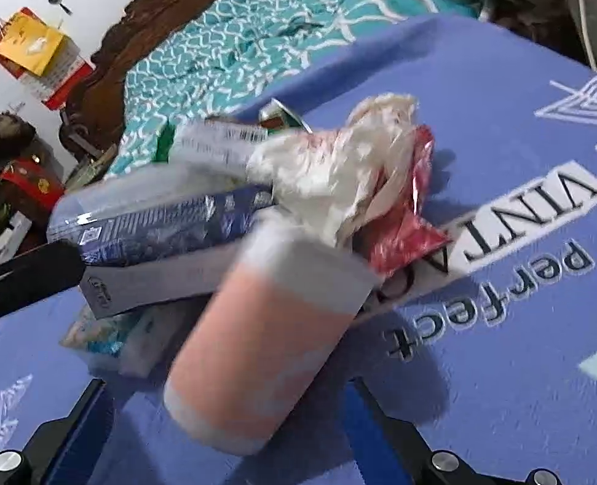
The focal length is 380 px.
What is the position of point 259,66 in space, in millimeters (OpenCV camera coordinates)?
(-81, -448, 884)

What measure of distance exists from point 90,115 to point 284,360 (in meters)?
2.325

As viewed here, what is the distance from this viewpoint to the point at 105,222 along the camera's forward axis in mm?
194

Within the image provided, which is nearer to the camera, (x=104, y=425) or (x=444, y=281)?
(x=104, y=425)

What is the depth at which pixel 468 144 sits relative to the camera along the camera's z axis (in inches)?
9.12

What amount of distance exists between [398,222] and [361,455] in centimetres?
10.8

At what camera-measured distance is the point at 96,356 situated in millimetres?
218

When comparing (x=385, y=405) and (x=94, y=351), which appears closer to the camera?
(x=385, y=405)

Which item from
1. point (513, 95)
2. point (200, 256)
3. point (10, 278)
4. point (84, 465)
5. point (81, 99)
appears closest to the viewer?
point (84, 465)

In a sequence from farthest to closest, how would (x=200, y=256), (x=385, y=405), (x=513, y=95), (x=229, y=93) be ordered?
(x=229, y=93) → (x=513, y=95) → (x=200, y=256) → (x=385, y=405)

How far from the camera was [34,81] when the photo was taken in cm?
173.8

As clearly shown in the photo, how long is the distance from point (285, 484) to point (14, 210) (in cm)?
224.6

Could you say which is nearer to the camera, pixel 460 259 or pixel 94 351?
pixel 460 259

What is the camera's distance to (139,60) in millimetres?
1896

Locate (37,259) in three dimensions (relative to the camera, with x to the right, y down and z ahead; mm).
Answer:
(-90, 4, 109)

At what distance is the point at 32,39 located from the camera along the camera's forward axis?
62.78 inches

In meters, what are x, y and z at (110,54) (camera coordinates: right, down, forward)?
(-1.027, -1.158, 1.844)

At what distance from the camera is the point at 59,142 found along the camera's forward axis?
196.0 centimetres

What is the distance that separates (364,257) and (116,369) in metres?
0.170

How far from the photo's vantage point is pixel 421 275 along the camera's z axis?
17.6 cm

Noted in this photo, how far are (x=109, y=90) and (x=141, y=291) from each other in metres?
2.193

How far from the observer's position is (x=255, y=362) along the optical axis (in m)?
0.122

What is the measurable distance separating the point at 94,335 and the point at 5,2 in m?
2.517
